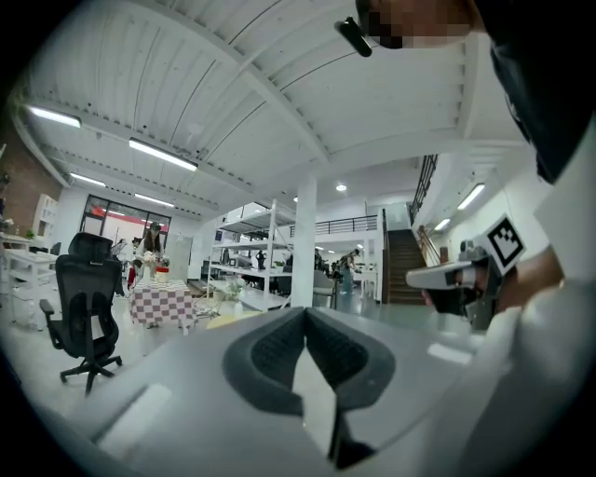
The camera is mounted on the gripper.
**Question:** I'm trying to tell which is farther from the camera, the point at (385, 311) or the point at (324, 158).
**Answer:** point at (385, 311)

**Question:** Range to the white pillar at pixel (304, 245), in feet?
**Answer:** 6.6

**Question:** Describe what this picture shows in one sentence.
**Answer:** A fisheye view from a gripper with dark jaws looks across a large white indoor workspace with a black office chair, a checkered-cloth table, shelving, a staircase and a person partly visible close by on the right.

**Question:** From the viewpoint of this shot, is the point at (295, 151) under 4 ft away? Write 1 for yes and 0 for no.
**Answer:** 0

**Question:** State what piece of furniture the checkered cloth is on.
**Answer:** The checkered cloth is on a table.

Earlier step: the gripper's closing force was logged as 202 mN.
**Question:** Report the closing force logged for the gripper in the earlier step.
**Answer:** 202 mN

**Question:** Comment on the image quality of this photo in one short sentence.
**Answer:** The wide fisheye view has strong distortion and dark corners, and the far background looks soft.

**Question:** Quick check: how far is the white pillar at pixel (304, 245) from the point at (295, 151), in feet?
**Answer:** 5.0

